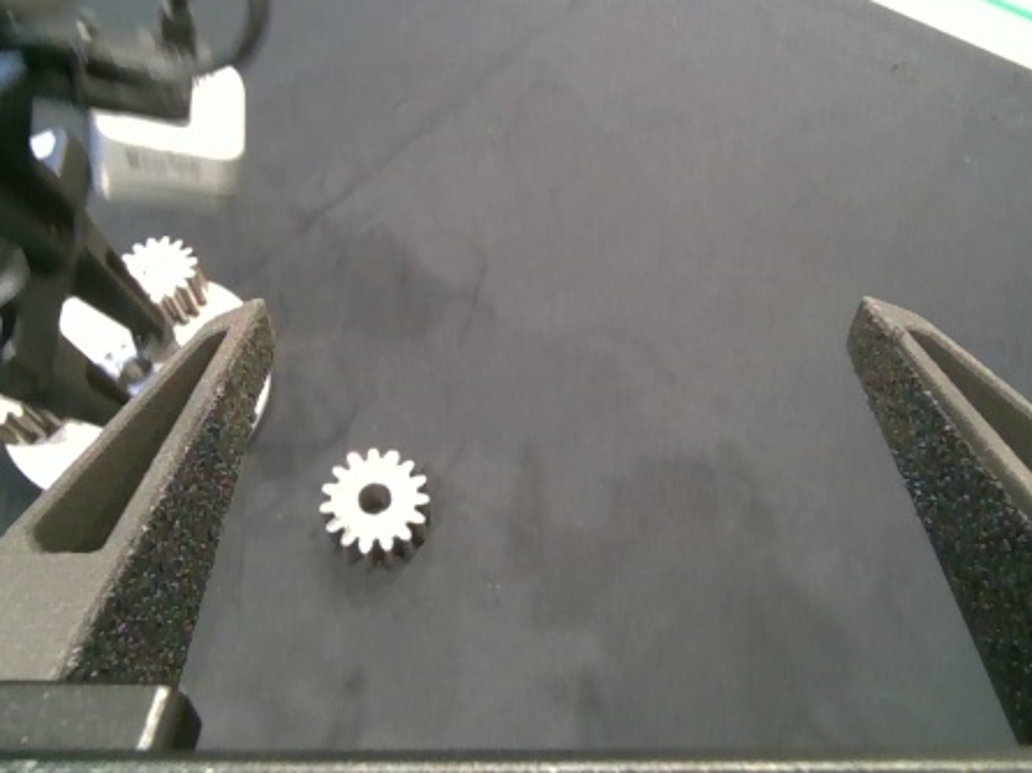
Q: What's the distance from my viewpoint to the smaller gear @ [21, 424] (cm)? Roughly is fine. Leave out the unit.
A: 37
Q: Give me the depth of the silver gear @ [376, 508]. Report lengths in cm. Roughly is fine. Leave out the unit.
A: 37
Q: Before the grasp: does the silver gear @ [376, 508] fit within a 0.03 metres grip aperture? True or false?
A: False.
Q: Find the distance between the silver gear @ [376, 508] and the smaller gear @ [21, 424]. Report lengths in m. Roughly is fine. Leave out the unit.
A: 0.18
